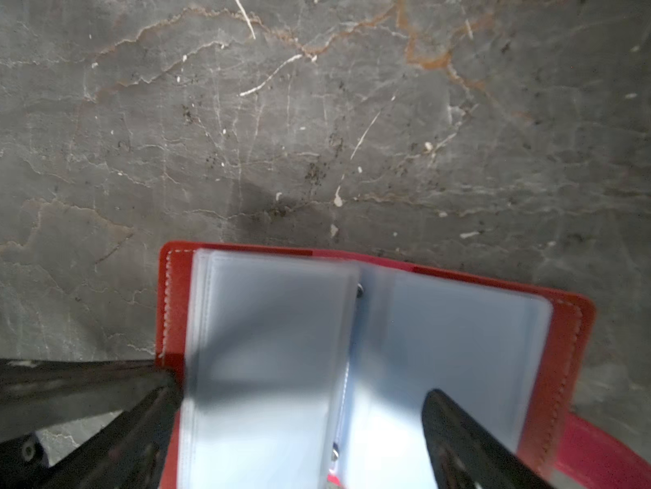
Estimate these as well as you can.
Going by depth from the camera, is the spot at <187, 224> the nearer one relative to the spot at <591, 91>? No.
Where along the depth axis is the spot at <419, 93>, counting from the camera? 11.1 cm.
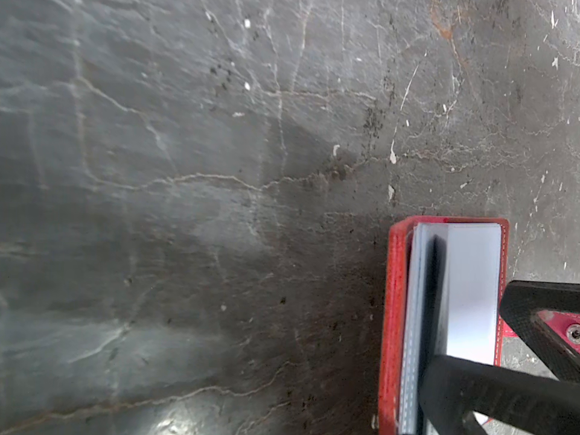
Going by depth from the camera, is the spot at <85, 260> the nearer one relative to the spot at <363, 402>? Yes.
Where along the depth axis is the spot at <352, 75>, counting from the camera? 13.5 cm.
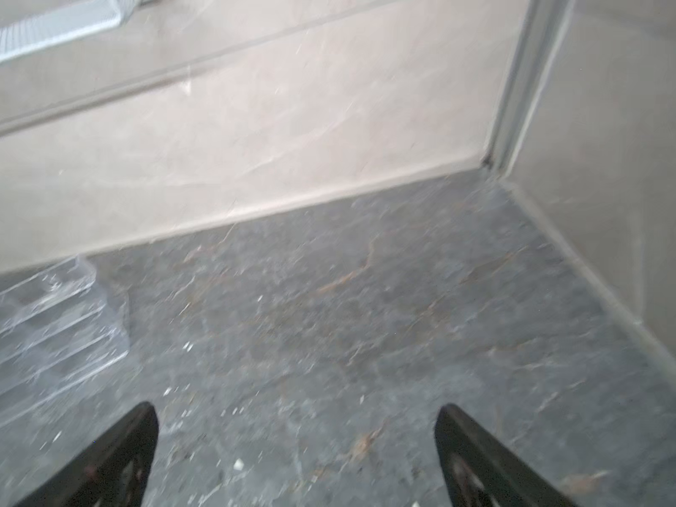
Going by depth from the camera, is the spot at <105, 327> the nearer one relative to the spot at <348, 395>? No.
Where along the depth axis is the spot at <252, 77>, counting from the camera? 37.0 cm.
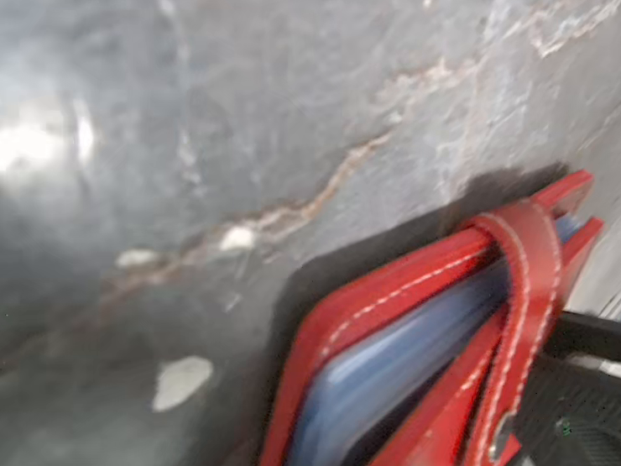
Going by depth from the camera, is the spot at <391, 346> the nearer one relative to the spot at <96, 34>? No.
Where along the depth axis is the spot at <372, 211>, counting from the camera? 7.8 cm.
